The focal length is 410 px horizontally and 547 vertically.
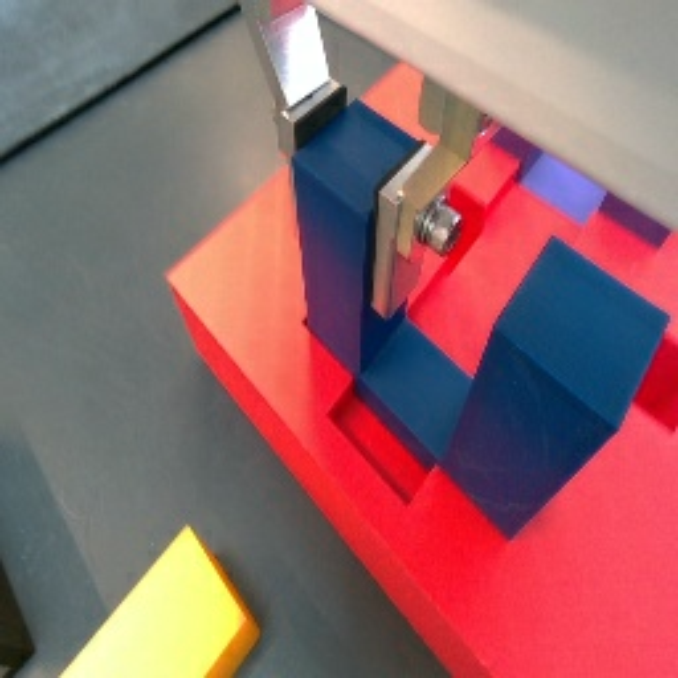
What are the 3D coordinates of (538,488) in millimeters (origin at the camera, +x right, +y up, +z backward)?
(59, -32, -116)

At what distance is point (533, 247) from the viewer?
210 millimetres

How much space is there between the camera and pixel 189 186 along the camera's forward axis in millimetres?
302

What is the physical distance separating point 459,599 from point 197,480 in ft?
0.439

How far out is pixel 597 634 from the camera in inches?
5.07

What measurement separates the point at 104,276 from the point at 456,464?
238mm

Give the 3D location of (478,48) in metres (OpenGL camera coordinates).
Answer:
(0.024, 0.036, -0.068)

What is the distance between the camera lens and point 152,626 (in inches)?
5.86

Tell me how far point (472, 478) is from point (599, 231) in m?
0.127

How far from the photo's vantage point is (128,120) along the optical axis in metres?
0.338

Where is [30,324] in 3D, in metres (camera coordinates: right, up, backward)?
(-0.188, 0.007, -0.255)

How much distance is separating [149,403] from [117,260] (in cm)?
9.1

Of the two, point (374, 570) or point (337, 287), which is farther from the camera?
point (374, 570)

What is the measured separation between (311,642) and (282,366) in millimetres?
91

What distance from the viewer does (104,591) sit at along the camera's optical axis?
7.44 inches

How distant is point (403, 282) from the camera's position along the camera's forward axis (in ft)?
0.456

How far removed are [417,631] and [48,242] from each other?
0.966 ft

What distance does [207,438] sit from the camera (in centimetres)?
21.9

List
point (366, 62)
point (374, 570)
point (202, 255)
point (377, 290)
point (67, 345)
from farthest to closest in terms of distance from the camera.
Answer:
point (366, 62)
point (67, 345)
point (202, 255)
point (374, 570)
point (377, 290)

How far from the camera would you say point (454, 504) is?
0.147m

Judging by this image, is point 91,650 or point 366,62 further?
point 366,62

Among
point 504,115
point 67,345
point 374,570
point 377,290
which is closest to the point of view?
point 504,115

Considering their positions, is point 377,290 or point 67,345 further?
point 67,345
